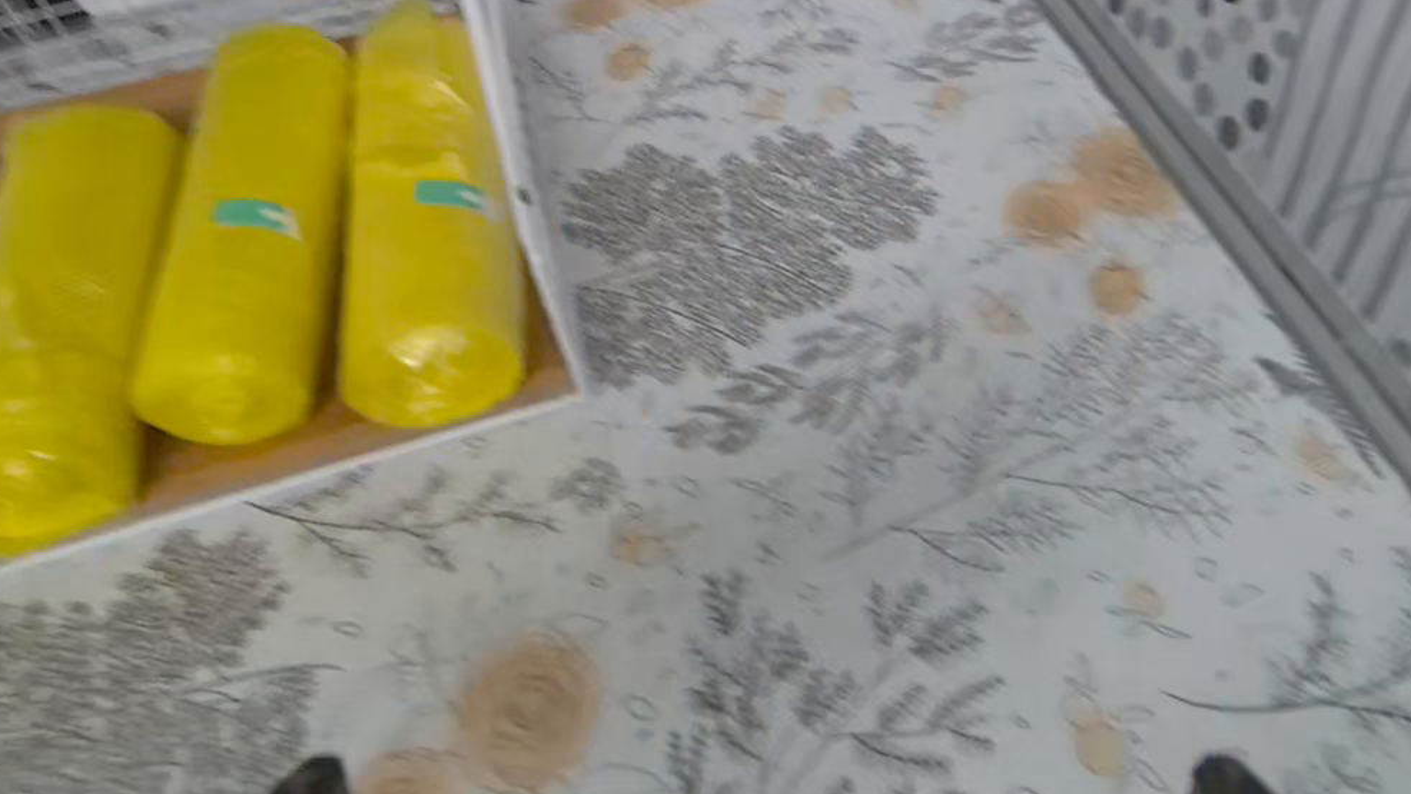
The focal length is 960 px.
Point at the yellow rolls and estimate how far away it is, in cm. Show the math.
Location: (29, 325)
Opposite edges: (8, 557), (66, 107)
Size in the image = sqrt((66 - 8)**2 + (557 - 107)**2) = 454 px
True size ~ 13.7 cm
Depth = focal length * true size / size in the image = 960 * 13.7 / 454 = 29.0 cm
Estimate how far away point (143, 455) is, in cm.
29.2
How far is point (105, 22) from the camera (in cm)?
46.2
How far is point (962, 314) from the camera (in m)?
0.339
